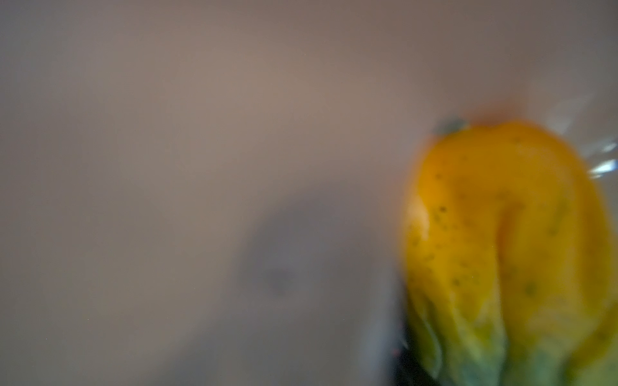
1. For this image, determine the depth of point column 413, row 367. Report lengths in inches. Answer in a sentence.
Point column 413, row 367 is at a depth of 3.0 inches.
